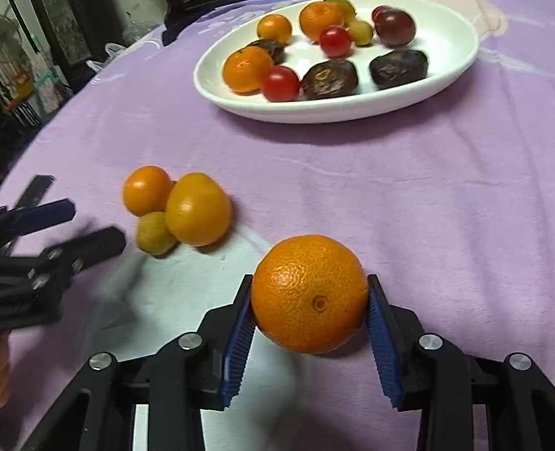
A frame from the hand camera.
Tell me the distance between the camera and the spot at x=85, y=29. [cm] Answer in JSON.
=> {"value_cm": 108.8}
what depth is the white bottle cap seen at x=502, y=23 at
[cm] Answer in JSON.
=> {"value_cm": null}
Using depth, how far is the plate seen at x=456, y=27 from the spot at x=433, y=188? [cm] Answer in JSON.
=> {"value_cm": 18.1}
